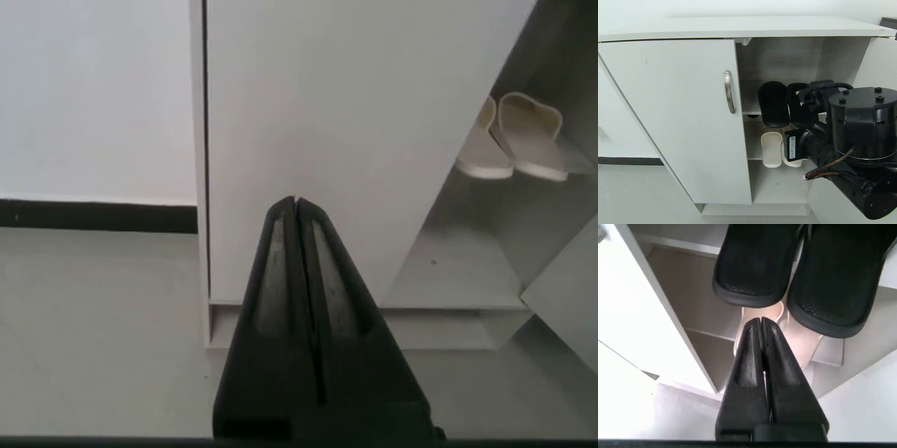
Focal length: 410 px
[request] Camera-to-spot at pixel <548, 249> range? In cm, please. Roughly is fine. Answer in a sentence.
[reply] The depth of the spot at pixel <548, 249> is 48 cm.
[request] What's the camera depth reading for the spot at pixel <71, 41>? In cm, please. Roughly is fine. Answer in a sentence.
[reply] By my estimate, the spot at pixel <71, 41> is 42 cm from the camera.
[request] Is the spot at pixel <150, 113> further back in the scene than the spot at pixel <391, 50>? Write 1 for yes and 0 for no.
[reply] 1
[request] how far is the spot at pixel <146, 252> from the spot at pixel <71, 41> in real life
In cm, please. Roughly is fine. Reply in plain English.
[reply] Straight-line distance, the spot at pixel <71, 41> to the spot at pixel <146, 252>: 29 cm.
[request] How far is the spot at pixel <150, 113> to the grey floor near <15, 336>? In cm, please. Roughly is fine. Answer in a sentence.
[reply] From the spot at pixel <150, 113> to the grey floor near <15, 336> it is 32 cm.
